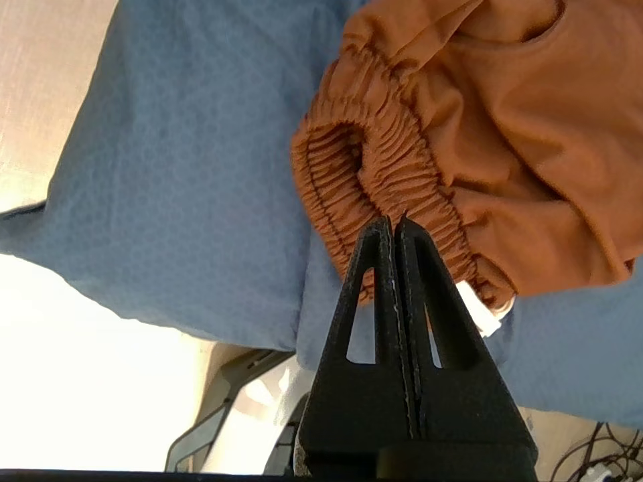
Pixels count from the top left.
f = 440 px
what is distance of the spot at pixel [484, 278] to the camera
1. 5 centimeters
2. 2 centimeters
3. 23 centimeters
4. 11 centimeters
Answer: 3.
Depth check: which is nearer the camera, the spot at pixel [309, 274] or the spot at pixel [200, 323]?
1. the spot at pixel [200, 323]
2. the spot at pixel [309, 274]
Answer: 2.
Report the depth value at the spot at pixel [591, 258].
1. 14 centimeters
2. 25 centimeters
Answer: 2.
